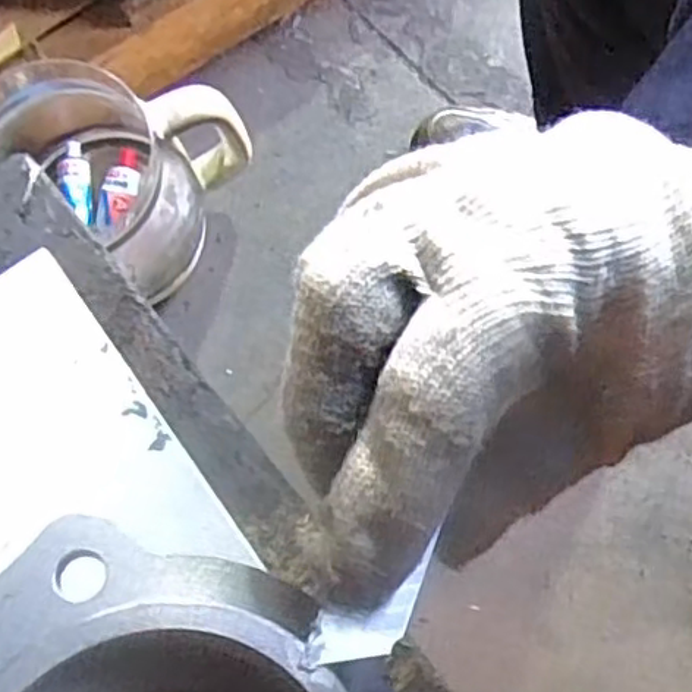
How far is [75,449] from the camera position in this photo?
16.91 inches

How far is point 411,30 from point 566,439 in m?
0.688

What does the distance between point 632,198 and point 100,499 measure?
327 millimetres

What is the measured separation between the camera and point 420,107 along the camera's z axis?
2.560 ft

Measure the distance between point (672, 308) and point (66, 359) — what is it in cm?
34.2

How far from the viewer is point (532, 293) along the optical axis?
6.29 inches

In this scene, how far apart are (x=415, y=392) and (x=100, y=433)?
12.08 inches

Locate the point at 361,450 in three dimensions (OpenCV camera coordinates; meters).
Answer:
(0.003, 0.021, 0.169)

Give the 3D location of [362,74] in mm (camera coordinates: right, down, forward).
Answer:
(16, -251, 783)

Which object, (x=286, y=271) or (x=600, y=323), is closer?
(x=600, y=323)

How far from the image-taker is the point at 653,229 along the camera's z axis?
0.548 feet

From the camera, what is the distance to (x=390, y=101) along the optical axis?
782 mm

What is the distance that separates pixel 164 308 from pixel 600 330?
23.73 inches

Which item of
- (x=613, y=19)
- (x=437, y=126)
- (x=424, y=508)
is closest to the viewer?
(x=424, y=508)

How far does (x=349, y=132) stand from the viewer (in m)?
0.771

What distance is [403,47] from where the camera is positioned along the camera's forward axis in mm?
792

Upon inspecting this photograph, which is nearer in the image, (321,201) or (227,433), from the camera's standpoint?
(227,433)

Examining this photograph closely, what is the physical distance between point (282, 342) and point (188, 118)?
8.32 inches

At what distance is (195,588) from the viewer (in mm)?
195

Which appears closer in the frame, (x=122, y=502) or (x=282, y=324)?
(x=122, y=502)

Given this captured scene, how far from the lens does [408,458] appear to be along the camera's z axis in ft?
0.526

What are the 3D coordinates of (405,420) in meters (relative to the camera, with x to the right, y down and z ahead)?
(0.011, 0.014, 0.160)

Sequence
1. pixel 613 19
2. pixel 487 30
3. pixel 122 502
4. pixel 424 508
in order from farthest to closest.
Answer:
pixel 487 30
pixel 122 502
pixel 613 19
pixel 424 508
